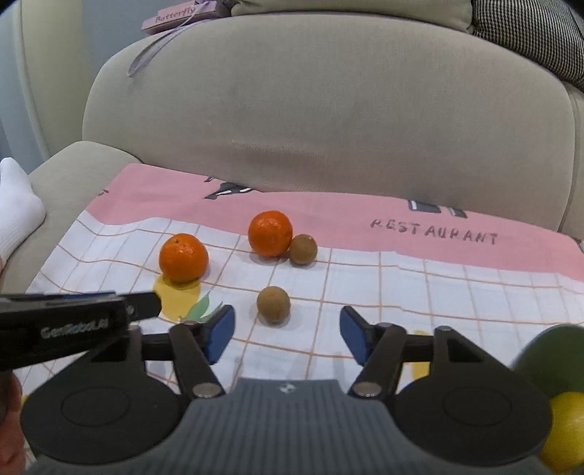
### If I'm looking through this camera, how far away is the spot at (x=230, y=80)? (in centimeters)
About 34.6 cm.

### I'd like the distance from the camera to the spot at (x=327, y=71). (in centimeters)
The depth is 31.3 cm.

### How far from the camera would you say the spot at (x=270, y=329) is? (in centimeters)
Depth: 20.8 cm.

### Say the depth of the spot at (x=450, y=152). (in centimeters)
The depth is 30.7 cm.

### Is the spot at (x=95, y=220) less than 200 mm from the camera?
no

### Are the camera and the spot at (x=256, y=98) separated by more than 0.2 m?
yes

